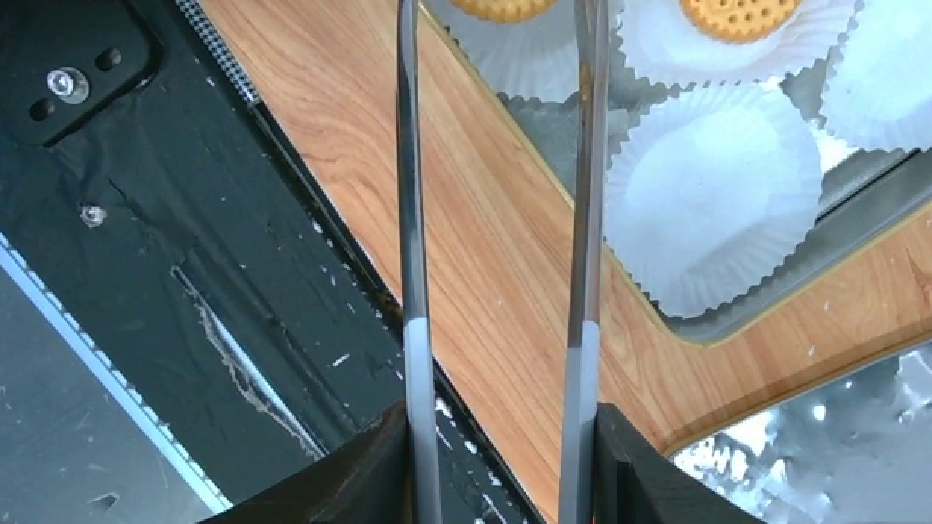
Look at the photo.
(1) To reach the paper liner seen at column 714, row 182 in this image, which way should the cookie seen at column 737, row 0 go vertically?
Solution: down
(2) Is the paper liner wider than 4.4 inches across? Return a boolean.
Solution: false
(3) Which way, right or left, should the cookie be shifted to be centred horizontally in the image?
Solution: left
